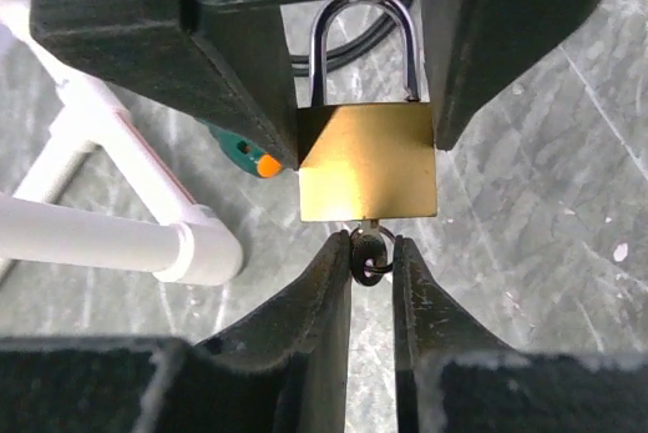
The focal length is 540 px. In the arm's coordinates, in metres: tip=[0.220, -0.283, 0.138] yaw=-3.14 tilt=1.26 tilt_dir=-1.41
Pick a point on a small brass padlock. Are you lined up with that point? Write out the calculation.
Small brass padlock: pixel (366, 142)
Where the gripper would land, going straight down: (497, 297)
Error right in the picture ≈ 0.005 m, after correcting for the viewing angle (in raw pixels, the point is left of the landing spot)
Error up in the picture ≈ 0.023 m
Picture right, in the arm's axes = (cos(yaw), sin(yaw)) = (cos(-3.14), sin(-3.14)) = (-1.000, -0.002)
Picture up, in the arm's axes = (-sin(yaw), cos(yaw)) = (0.002, -1.000)
Move = error right × picture right + error up × picture up = 0.005 × (-1.000, -0.002) + 0.023 × (0.002, -1.000) = (-0.005, -0.023) m
Goal = tip + move = (0.220, -0.283) + (-0.005, -0.023) = (0.215, -0.306) m
Length of the move = √((-0.005)² + (-0.023)²) = 0.024 m
Lined up (within 0.02 m)? 0.024 ≥ 0.02, so no
